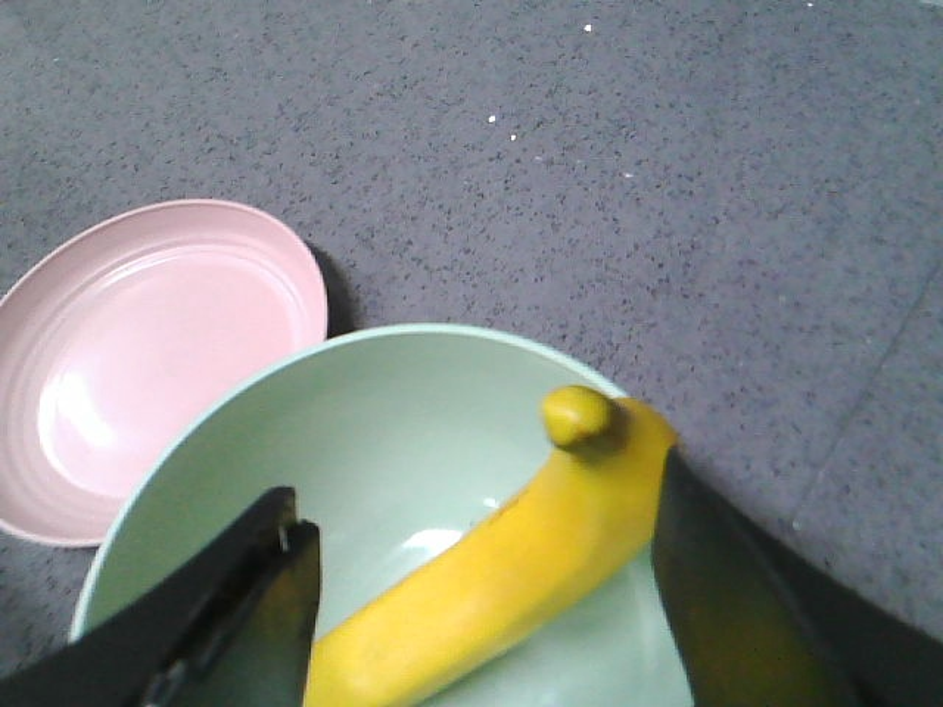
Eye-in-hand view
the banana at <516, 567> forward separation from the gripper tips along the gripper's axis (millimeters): 88
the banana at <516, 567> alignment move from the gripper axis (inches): 0.5 right and 3.0 down
